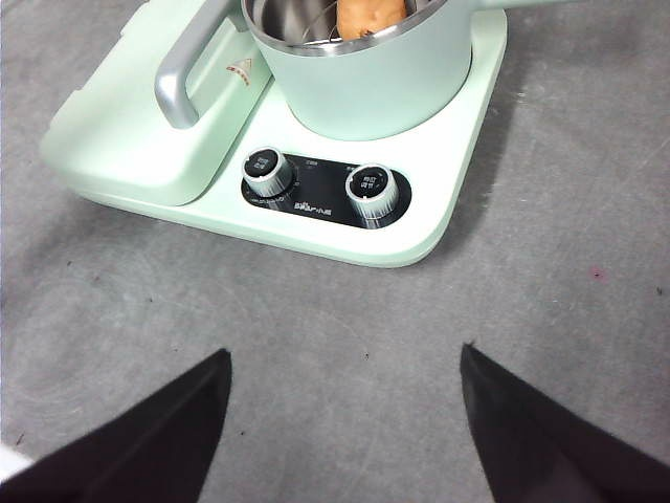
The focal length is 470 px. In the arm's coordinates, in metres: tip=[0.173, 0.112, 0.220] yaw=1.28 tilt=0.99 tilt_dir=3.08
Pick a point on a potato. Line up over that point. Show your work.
Potato: pixel (369, 16)
Where the gripper would land: (450, 475)
Offset right in the picture: about -0.007 m
Offset up in the picture: about 0.271 m
Picture right, in the arm's axes = (cos(yaw), sin(yaw)) = (cos(1.28), sin(1.28)) = (0.287, 0.958)
Picture up, in the arm's axes = (-sin(yaw), cos(yaw)) = (-0.958, 0.287)
Move = offset right * picture right + offset up * picture up = -0.007 * (0.287, 0.958) + 0.271 * (-0.958, 0.287) = (-0.262, 0.071) m
New position = tip + move = (0.173, 0.112) + (-0.262, 0.071) = (-0.089, 0.183) m
Length of the move = sqrt((-0.262)^2 + 0.071^2) = 0.271 m
Lined up already (within 0.02 m)? 0.271 >= 0.02, so no
